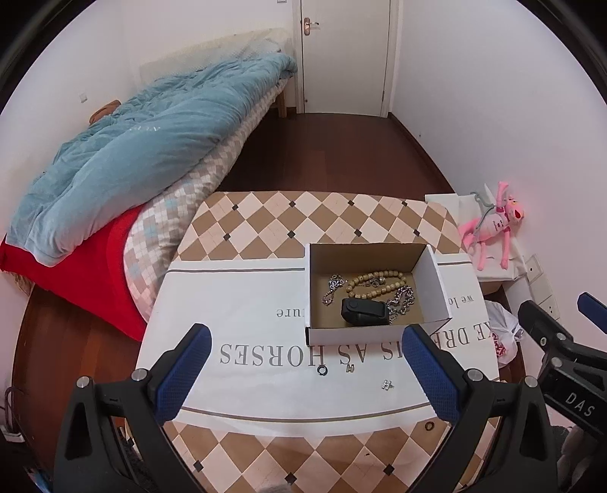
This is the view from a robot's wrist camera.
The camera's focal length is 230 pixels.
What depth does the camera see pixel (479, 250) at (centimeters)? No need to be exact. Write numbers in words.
Seventy-one centimetres
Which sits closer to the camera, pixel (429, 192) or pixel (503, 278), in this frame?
Pixel (503, 278)
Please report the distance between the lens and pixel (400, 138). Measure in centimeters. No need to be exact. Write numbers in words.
One hundred sixty-seven centimetres
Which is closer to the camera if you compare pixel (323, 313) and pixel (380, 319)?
Pixel (380, 319)
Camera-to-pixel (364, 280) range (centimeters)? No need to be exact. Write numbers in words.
Thirty-five centimetres
